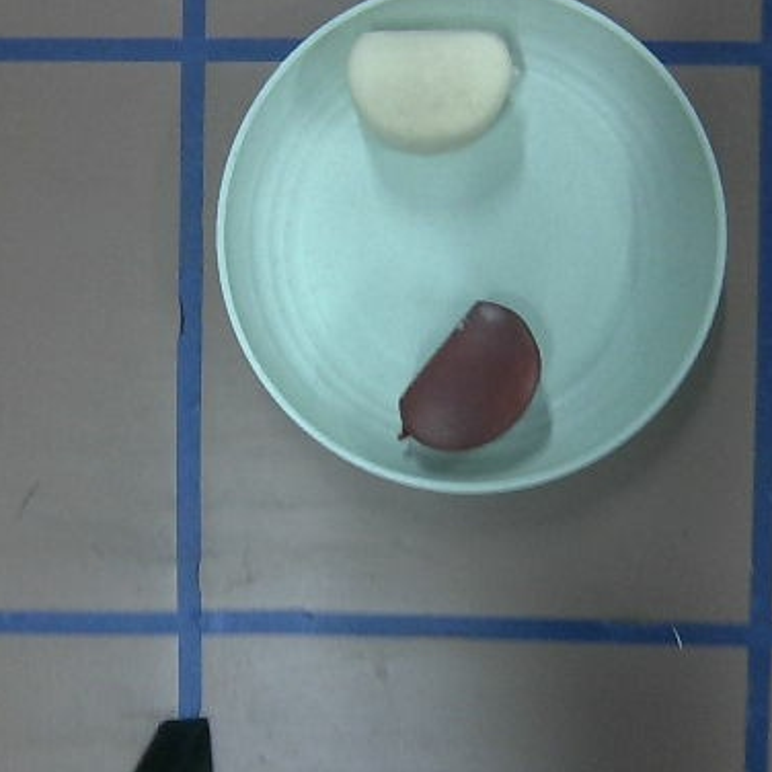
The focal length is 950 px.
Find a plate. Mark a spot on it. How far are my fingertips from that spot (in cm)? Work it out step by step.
Where the fingertips would meet: at (495, 738), depth ≈ 16.0 cm
Plate: at (577, 218), depth ≈ 39.4 cm
Forward = object depth − fingertip depth = 39.4 − 16.0 = 23.4 cm
Right of the fingertips ≈ 5.1 cm
Down from the fingertips ≈ -13.1 cm
Total distance = √(forward² + right² + down²) = √(23.4² + 5.1² + (-13.1)²) = 27.3 cm
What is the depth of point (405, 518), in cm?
40.2
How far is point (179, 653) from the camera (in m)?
0.407
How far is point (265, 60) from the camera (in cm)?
39.8
